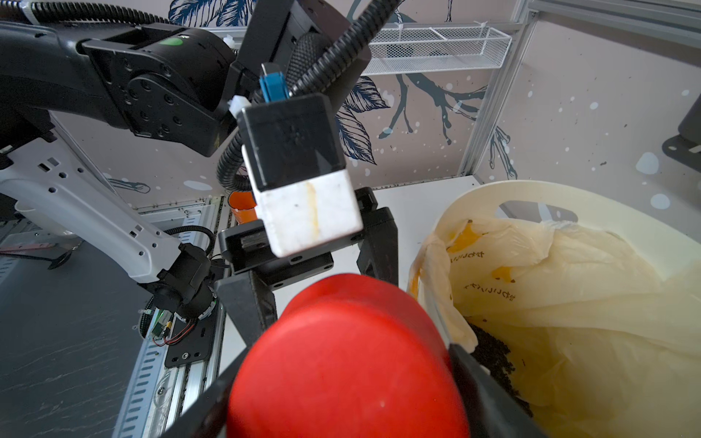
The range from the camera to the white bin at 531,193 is 28.9 centimetres.
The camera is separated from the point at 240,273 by 13.6 centimetres.
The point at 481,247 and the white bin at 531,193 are 9.0 centimetres apart.
